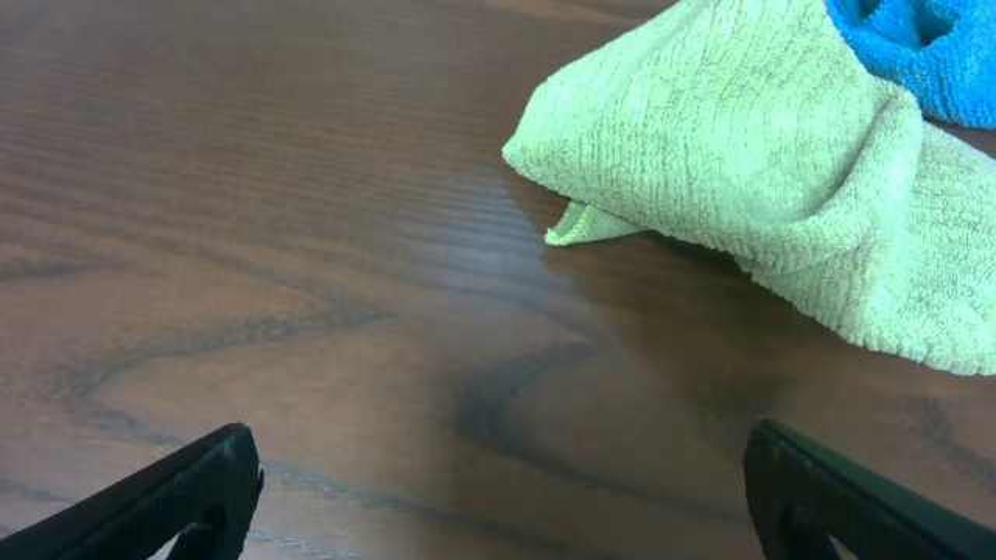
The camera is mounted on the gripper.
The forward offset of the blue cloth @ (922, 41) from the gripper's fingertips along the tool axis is 199 mm.
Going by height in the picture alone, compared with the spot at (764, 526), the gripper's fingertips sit higher.
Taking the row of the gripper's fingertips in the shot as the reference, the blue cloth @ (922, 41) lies above it.
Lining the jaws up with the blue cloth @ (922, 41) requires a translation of 207 mm to the right and 75 mm up.
